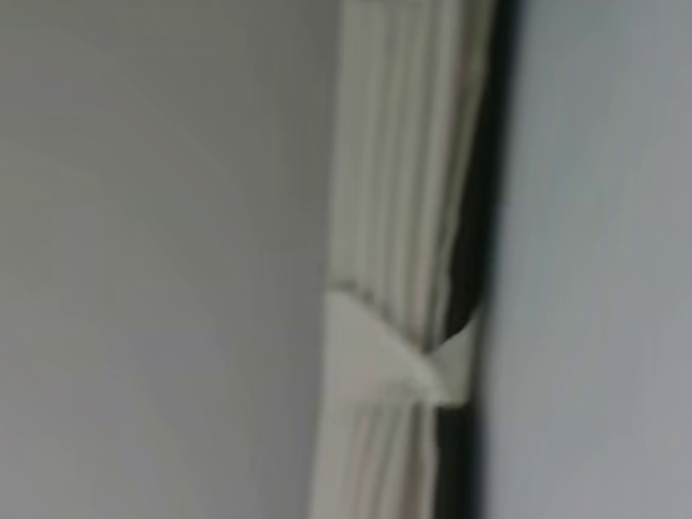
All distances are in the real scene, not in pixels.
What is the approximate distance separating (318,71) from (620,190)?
56.6cm

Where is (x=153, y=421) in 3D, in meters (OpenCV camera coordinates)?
(-0.204, 0.172, 1.329)

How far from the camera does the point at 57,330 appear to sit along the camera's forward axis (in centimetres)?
129.5

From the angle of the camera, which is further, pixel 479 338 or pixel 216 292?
pixel 216 292

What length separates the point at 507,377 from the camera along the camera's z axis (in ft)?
3.42

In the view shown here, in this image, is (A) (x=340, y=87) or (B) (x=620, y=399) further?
(A) (x=340, y=87)

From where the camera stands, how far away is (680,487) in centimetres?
72.5

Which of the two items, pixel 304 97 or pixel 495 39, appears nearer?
pixel 495 39

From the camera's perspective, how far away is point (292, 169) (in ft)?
4.36

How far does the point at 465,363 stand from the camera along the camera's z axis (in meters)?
1.12

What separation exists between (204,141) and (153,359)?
0.24m

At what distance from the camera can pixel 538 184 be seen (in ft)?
3.24

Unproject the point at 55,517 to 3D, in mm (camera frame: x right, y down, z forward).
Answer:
(-303, 269, 1318)

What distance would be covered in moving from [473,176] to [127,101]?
0.41 meters

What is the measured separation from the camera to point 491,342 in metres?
1.09

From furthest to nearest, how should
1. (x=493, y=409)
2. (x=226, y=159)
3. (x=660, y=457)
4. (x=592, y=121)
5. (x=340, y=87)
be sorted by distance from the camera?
(x=226, y=159), (x=340, y=87), (x=493, y=409), (x=592, y=121), (x=660, y=457)

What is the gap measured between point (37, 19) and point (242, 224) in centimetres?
29.9

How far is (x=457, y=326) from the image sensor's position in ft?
3.64

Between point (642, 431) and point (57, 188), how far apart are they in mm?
719

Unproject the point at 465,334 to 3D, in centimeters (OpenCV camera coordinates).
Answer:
(10.8, 6.8, 111.3)

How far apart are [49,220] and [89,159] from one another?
0.244 ft

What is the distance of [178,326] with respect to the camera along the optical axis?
1322 mm

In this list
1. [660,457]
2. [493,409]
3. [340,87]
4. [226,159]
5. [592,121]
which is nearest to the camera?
[660,457]
